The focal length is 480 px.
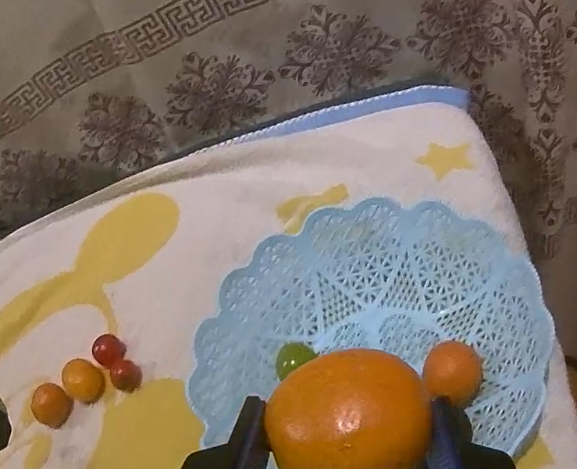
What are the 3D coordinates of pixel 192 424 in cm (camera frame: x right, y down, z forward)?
(-7.3, 13.7, 33.0)

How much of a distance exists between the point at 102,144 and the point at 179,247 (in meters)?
0.271

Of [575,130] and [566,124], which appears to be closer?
[566,124]

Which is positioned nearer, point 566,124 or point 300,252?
point 300,252

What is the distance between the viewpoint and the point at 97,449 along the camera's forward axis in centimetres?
35.1

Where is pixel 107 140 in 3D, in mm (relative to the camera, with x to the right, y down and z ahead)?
(-256, -136, 638)

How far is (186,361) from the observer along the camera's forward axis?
1.222 ft

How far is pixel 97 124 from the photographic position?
617 mm

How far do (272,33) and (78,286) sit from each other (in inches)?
14.09

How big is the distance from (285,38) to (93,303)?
1.188 ft

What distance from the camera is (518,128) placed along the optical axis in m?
0.556

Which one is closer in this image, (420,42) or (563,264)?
(420,42)

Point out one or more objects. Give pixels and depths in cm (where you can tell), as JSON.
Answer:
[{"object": "green fruit", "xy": [295, 357]}, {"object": "small orange fruit", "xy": [451, 369], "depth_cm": 24.5}, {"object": "basket", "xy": [372, 262], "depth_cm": 33.5}]

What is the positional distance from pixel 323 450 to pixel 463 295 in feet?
0.739

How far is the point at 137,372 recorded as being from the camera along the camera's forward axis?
37.8 centimetres

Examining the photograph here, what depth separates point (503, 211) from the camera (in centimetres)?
34.8

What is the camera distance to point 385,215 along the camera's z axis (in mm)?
325

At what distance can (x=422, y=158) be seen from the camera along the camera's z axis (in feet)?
1.345
